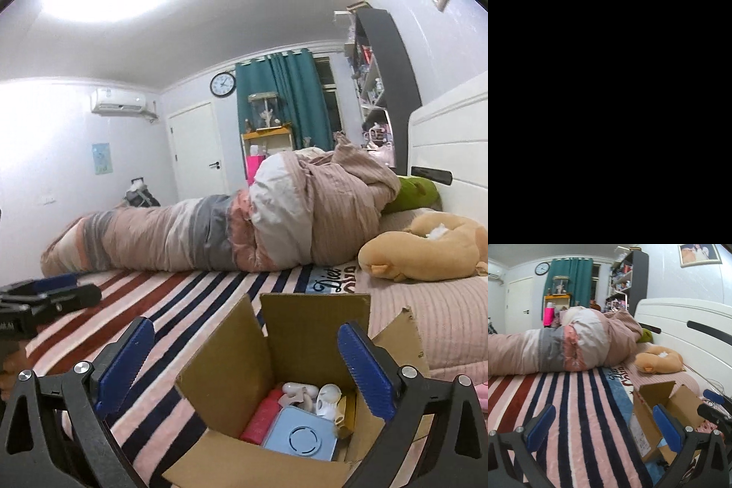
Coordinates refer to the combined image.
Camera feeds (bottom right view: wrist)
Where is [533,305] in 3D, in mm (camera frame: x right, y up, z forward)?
(-1927, 1580, 2171)

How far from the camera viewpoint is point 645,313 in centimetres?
119.2

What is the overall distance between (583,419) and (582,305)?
2.717m

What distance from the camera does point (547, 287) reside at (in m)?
1.976

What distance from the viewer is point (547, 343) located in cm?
53.6

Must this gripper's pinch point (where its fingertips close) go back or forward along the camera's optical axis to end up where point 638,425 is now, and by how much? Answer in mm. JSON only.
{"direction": "forward", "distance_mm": 142}

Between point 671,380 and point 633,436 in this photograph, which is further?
point 671,380

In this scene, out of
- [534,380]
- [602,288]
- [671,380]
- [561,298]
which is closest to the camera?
[671,380]

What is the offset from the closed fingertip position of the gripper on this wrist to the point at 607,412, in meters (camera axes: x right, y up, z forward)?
(-0.003, -0.135, 0.278)

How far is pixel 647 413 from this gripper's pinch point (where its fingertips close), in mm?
138

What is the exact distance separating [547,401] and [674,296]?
136.4 centimetres

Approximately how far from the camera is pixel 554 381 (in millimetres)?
550

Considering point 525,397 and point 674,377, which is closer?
point 525,397

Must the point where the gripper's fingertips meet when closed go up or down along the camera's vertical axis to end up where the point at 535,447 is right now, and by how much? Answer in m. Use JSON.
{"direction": "down", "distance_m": 0.019}

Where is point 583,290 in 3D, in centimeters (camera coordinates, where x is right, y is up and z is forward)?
(-60.8, 184.6, 231.0)

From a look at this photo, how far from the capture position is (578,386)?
0.534 metres

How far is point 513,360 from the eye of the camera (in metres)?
0.447

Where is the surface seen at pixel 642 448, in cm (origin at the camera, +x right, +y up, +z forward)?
(9.0, -21.5, 23.7)

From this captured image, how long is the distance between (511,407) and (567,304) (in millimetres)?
2667

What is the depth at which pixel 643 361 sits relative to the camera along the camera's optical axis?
1.835 ft

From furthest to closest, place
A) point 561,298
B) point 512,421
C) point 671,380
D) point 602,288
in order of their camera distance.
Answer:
point 602,288
point 561,298
point 671,380
point 512,421

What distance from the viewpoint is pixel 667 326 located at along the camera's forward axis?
87.3cm

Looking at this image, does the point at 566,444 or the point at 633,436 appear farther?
the point at 633,436

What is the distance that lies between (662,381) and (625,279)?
180.9cm

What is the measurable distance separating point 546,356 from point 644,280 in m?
1.604

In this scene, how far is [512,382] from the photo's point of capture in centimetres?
45.0

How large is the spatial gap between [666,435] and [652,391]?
24.1cm
